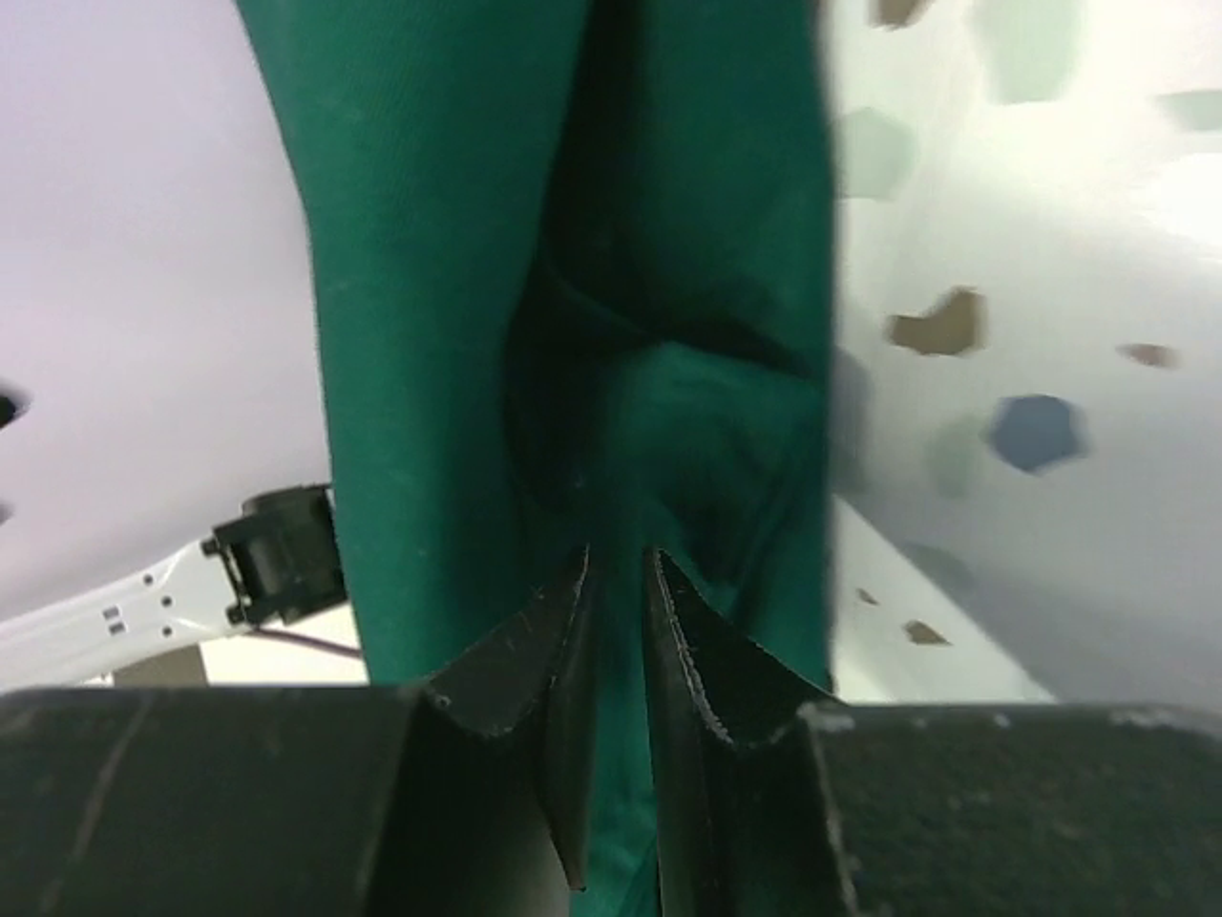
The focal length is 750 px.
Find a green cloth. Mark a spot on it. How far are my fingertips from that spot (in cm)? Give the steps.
Where the fingertips would meet: at (619, 561), depth ≈ 14.9 cm
Green cloth: at (566, 199), depth ≈ 13.5 cm
Forward = object depth − fingertip depth = 13.5 − 14.9 = -1.4 cm
Right of the fingertips ≈ -0.9 cm
Down from the fingertips ≈ -6.7 cm
Straight-line distance = √(forward² + right² + down²) = √((-1.4)² + (-0.9)² + (-6.7)²) = 6.9 cm
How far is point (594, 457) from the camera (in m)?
0.15
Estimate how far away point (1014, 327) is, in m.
0.11
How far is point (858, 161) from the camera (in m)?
0.12
